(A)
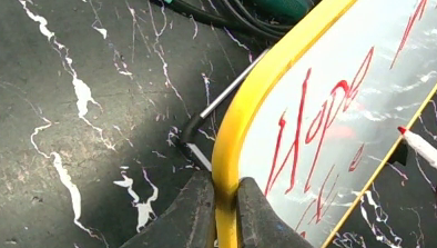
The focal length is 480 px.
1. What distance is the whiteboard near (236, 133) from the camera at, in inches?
4.8 in.
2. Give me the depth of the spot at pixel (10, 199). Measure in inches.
12.4 in.
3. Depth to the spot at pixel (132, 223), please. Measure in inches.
13.6 in.
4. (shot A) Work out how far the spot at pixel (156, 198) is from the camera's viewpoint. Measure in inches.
14.0 in.
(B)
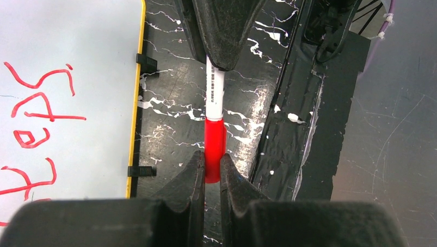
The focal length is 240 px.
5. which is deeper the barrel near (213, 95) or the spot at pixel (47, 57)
The spot at pixel (47, 57).
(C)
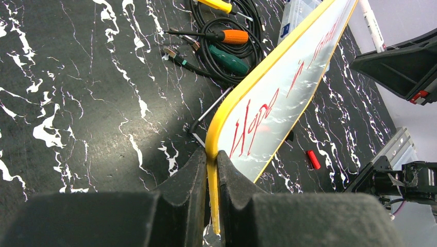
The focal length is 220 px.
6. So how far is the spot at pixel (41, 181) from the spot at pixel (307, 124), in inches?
19.5 in.
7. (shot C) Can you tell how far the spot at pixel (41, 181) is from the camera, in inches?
10.4 in.
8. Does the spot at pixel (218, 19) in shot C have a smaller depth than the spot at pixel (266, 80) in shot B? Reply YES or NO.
NO.
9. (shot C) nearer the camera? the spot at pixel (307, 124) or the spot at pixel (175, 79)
The spot at pixel (175, 79).
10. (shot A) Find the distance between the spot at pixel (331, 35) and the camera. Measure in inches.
5.5 in.
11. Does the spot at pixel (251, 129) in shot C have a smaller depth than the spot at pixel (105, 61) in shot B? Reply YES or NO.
YES.
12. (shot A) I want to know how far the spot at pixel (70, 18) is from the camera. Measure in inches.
14.2 in.
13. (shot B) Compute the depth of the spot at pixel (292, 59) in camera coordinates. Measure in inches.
15.0 in.
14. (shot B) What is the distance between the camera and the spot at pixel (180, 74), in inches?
13.9 in.
